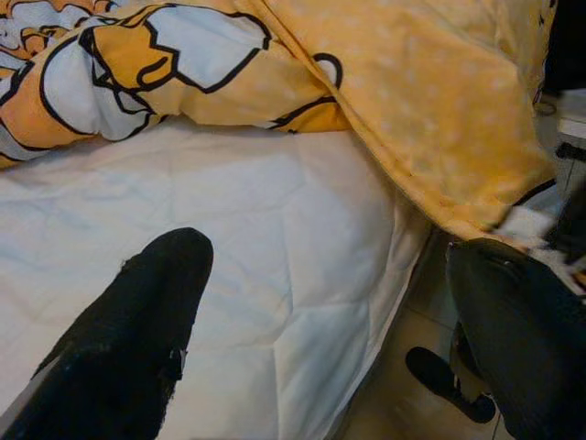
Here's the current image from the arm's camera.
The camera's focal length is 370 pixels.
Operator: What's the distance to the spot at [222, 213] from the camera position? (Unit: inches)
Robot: The spot at [222, 213] has a depth from the camera of 12.8 in.
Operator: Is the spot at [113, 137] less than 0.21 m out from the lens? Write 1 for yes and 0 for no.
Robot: 0
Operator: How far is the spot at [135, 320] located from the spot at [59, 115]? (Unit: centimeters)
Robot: As the crow flies, the spot at [135, 320] to the spot at [59, 115] is 36.8 cm.
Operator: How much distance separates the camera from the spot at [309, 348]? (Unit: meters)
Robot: Seen from the camera, the spot at [309, 348] lies at a depth of 0.295 m.
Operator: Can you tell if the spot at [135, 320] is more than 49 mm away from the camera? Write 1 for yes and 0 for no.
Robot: 1
